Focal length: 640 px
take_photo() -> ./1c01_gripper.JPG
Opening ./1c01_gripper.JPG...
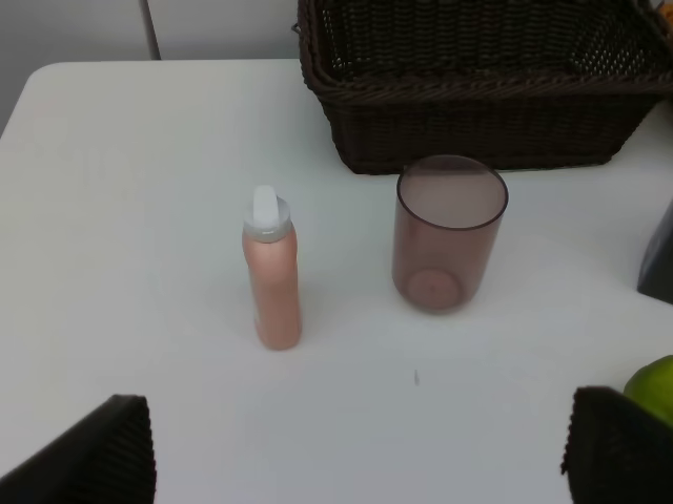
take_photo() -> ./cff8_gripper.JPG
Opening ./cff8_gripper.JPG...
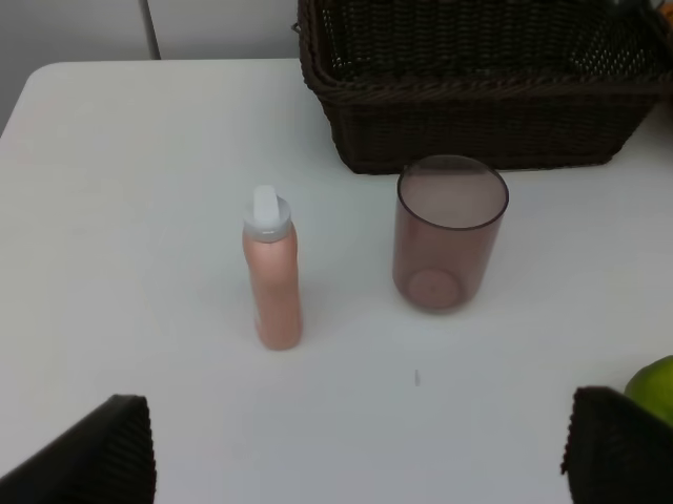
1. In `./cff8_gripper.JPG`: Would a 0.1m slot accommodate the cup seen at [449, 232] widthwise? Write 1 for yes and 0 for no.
1
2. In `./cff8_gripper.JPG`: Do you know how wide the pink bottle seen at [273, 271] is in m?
The pink bottle seen at [273, 271] is approximately 0.029m in width.
